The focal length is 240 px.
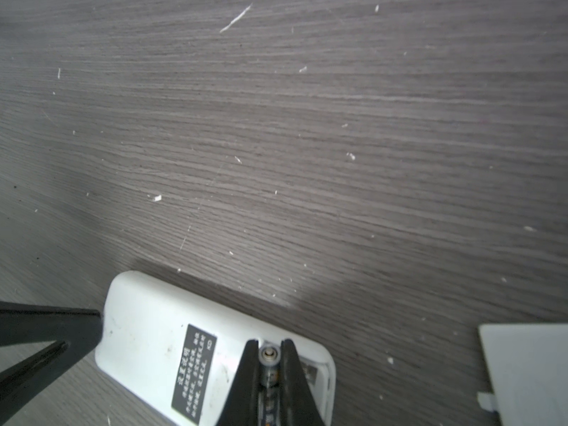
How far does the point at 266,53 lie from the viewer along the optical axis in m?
0.139

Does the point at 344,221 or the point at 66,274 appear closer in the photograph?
the point at 344,221

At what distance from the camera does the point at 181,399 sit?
4.26 inches

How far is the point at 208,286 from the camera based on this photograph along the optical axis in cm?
13.1

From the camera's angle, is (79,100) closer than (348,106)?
No

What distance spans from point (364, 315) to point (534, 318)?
0.056m

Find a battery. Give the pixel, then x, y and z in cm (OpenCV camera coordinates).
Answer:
(267,353), at (-0.6, 4.5, 8.1)

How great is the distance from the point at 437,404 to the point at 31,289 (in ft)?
0.923

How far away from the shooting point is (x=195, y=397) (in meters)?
0.106

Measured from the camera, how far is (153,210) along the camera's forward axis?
0.151 meters

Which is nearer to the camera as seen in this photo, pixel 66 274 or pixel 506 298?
pixel 506 298

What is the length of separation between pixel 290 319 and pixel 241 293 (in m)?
0.029

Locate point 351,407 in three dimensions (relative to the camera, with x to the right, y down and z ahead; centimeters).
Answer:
(2.8, 7.7, 10.2)

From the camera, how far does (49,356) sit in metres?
0.115

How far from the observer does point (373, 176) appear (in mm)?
111

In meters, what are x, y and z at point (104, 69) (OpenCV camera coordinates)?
(-0.146, -0.110, 0.187)

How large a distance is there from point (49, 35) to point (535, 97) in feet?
1.220

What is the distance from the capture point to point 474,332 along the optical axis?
0.306ft
